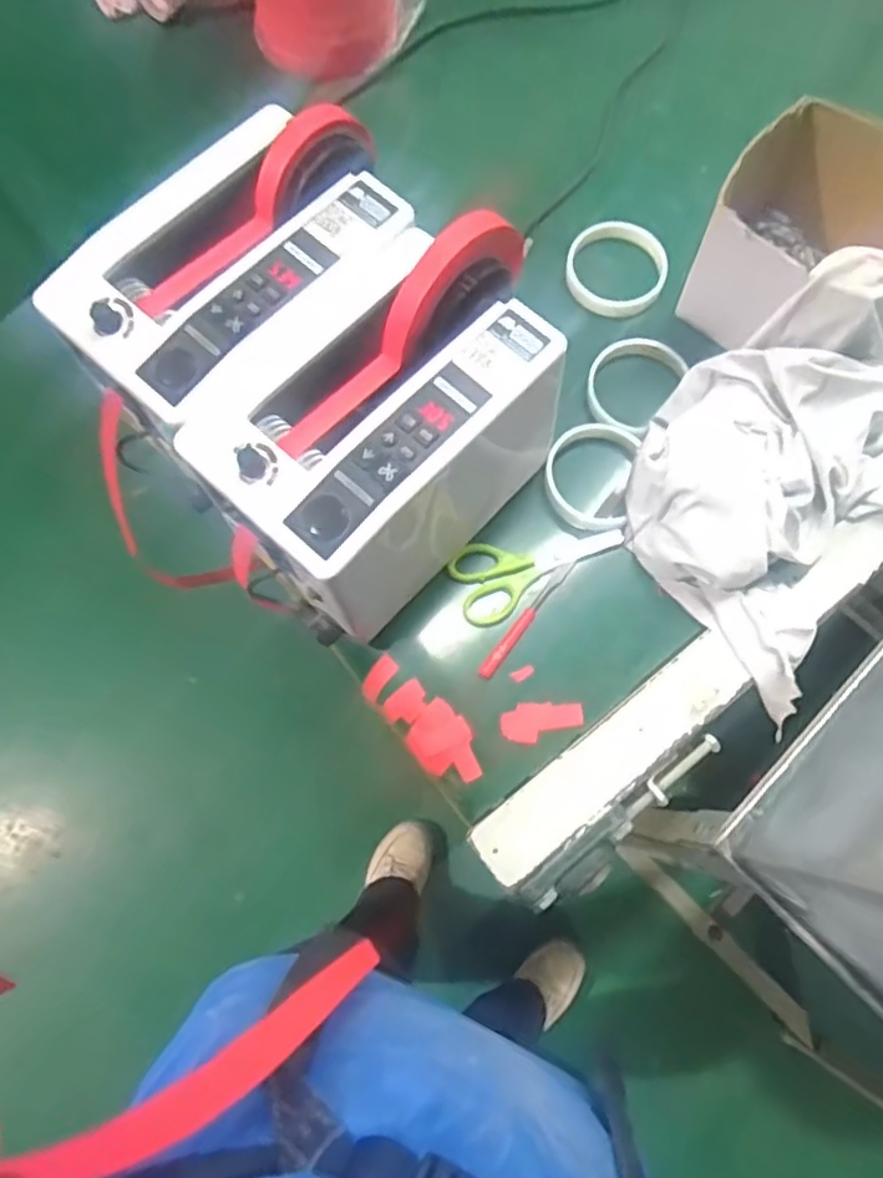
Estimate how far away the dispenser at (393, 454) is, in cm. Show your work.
Endpoints: (235, 524), (520, 239)
Physical size ~ 27.1 cm
Apparent size = sqrt((520 - 235)**2 + (524 - 239)**2) = 403 px
Focal length ~ 740 px
Distance = focal length * physical size / apparent size = 740 * 27.1 / 403 = 49.8 cm
